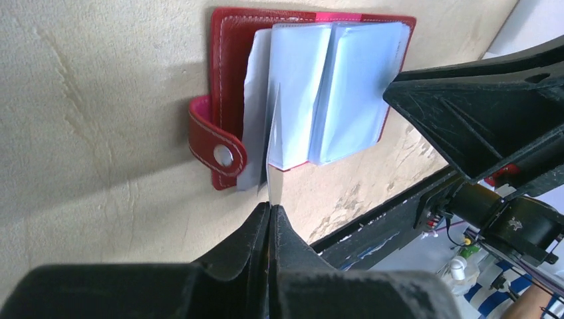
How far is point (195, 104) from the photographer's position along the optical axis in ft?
0.453

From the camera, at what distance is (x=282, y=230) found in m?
0.104

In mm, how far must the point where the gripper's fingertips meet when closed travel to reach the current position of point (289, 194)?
85

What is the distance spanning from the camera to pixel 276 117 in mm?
167

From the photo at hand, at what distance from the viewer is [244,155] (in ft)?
0.378

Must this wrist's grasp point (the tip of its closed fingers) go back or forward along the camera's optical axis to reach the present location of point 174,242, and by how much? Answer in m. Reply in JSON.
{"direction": "forward", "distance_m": 0.037}

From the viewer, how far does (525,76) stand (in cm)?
14.7

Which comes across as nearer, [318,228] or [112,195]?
[112,195]

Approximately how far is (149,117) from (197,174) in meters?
0.045

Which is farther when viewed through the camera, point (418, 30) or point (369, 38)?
point (418, 30)

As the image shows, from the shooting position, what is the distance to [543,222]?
0.371 metres

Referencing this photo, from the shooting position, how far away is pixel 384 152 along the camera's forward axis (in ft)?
0.954

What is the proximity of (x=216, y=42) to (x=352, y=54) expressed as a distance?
87 millimetres

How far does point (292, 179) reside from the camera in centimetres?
22.5

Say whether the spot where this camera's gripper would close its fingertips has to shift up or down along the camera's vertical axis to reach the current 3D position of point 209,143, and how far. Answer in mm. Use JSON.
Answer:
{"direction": "up", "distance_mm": 32}

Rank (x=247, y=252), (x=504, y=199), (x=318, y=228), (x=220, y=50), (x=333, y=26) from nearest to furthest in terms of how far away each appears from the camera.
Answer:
(x=247, y=252), (x=220, y=50), (x=333, y=26), (x=318, y=228), (x=504, y=199)

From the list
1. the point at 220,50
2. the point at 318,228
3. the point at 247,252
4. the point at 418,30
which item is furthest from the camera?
the point at 318,228

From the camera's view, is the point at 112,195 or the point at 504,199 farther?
the point at 504,199

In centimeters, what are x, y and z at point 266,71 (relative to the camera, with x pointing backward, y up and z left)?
(-15.1, 4.8, 1.1)

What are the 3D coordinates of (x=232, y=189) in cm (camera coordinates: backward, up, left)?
(-19.1, -1.8, 3.6)

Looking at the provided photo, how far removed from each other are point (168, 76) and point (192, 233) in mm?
106

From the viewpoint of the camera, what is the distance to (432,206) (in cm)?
44.0

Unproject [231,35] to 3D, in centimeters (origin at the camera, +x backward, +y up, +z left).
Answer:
(-13.6, 6.0, 2.6)

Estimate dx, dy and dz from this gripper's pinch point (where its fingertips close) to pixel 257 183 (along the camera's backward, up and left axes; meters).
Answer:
(-0.048, 0.009, 0.012)

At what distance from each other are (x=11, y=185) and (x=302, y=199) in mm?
183

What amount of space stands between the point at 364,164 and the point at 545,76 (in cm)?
15.6

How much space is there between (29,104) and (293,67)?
11.7 centimetres
